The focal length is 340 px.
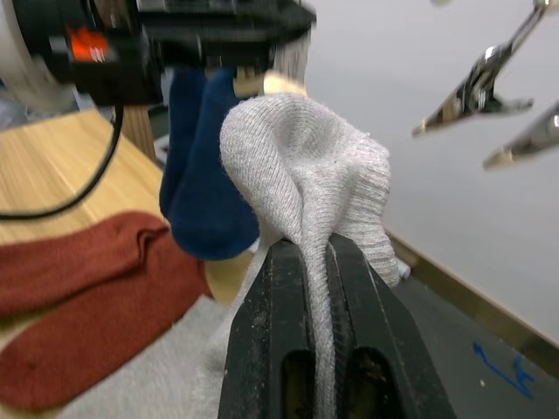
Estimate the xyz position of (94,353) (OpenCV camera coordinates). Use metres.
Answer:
(-0.146, 0.115, 0.266)

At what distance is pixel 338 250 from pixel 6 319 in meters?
0.331

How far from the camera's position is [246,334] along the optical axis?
64 millimetres

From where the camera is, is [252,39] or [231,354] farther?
[252,39]

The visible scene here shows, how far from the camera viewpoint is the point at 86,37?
0.412 feet

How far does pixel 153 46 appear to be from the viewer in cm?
13.2

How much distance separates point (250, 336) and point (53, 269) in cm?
32.4

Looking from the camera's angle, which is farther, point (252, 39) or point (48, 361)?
point (48, 361)

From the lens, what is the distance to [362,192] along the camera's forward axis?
0.109m

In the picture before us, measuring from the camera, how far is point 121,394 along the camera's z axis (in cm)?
25.2

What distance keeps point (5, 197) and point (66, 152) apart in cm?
10.2

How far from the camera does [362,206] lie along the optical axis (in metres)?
0.109

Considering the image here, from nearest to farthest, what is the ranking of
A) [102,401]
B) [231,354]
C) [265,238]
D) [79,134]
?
[231,354], [265,238], [102,401], [79,134]

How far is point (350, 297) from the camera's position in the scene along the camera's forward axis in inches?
2.66

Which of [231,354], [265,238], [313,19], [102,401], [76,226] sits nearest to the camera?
[231,354]

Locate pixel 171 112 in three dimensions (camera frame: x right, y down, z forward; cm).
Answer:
(-7.3, -6.4, 23.0)

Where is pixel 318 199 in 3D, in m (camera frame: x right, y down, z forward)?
(0.011, -0.002, 0.096)

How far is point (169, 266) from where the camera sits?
327 mm

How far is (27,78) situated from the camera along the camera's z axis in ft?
0.446

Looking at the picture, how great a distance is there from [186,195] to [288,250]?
0.181 metres

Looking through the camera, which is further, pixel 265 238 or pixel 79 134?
pixel 79 134

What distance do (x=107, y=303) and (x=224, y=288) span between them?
102 millimetres
